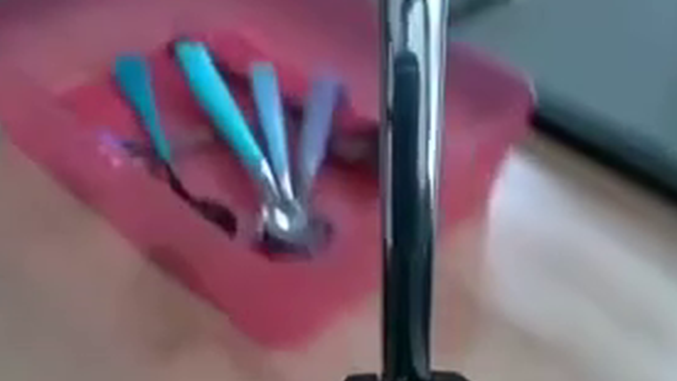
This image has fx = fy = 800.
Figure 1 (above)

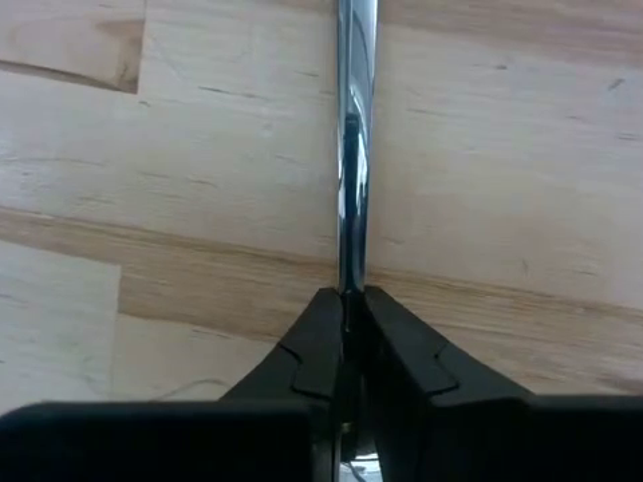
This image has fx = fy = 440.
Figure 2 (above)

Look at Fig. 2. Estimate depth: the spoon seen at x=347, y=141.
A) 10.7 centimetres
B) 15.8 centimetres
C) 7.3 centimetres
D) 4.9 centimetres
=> A
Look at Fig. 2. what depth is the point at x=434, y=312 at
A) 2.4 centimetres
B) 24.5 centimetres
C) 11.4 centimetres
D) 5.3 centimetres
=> C
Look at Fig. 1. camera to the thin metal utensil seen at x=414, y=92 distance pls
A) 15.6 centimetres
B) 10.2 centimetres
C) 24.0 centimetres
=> B
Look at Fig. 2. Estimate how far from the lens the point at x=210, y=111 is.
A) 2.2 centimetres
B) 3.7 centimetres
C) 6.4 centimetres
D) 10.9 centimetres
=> D
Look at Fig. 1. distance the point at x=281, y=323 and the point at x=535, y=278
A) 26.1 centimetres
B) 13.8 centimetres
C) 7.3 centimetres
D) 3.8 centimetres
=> B
